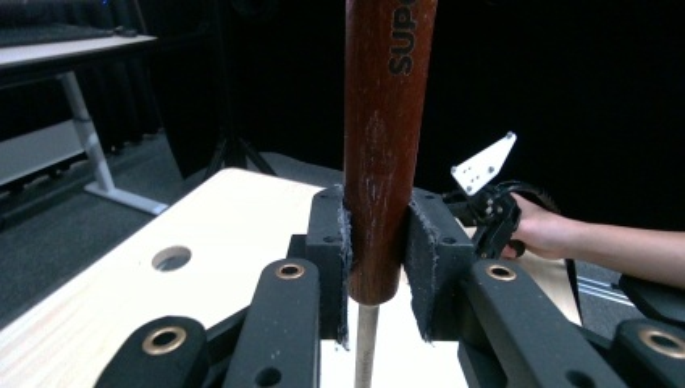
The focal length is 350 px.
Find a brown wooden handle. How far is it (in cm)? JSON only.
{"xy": [388, 33], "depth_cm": 7.1}
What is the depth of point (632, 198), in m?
1.236
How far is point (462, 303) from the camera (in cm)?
7.5
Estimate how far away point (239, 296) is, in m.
0.426
